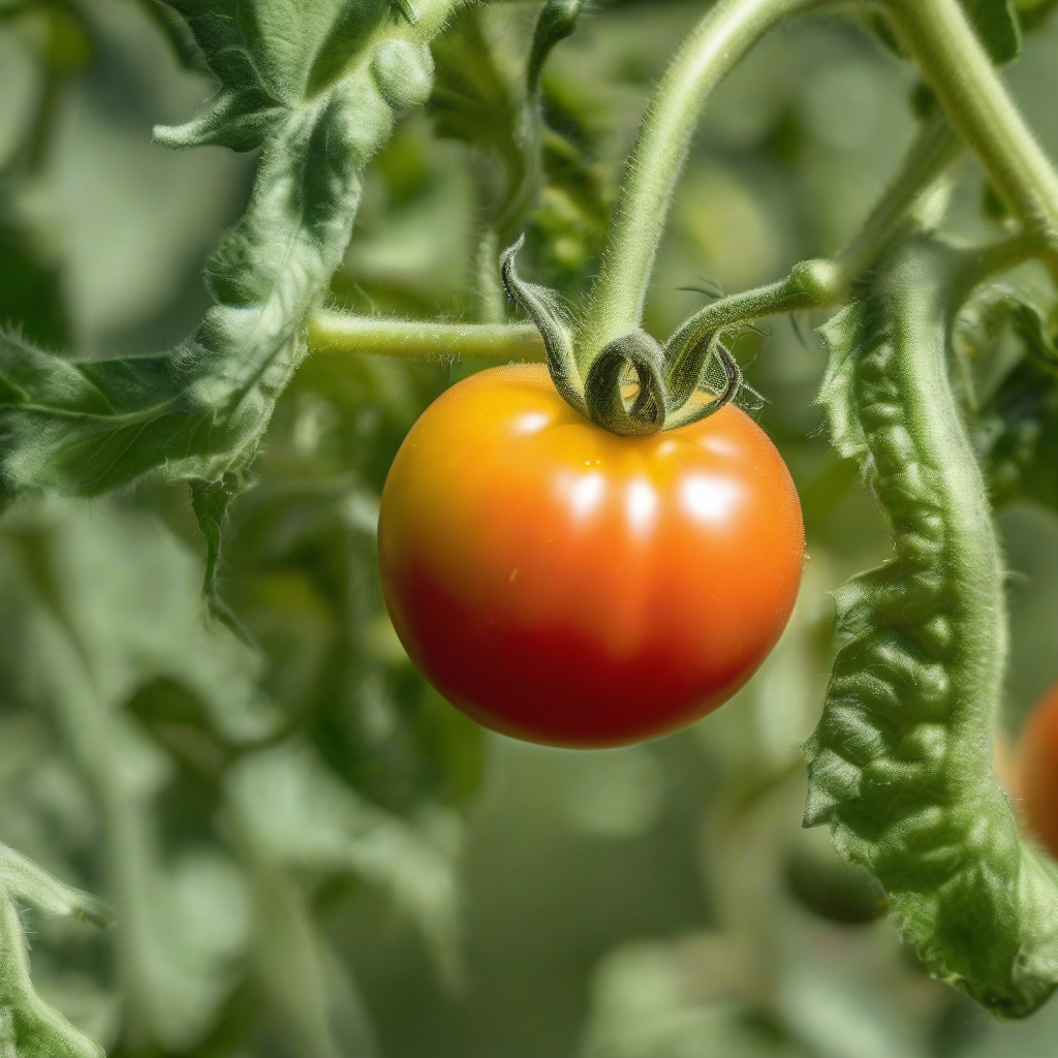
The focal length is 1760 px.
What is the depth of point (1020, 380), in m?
0.32
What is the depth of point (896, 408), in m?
0.25
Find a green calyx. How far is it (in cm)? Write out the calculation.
Pixel: (658, 368)
Edge pixels: (550, 371), (839, 296)
Span in the image = √((839 - 550)² + (371 - 296)²) = 299 px
Physical span ≈ 4.1 cm
Depth = focal length × physical span / span in the image = 1760 × 4.1 / 299 = 24.1 cm
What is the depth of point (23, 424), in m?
0.23
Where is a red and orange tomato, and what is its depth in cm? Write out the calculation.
Pixel: (585, 562)
Edge pixels: (379, 527), (795, 597)
Span in the image = √((795 - 379)² + (597 - 527)²) = 422 px
Physical span ≈ 5.8 cm
Depth = focal length × physical span / span in the image = 1760 × 5.8 / 422 = 24.2 cm
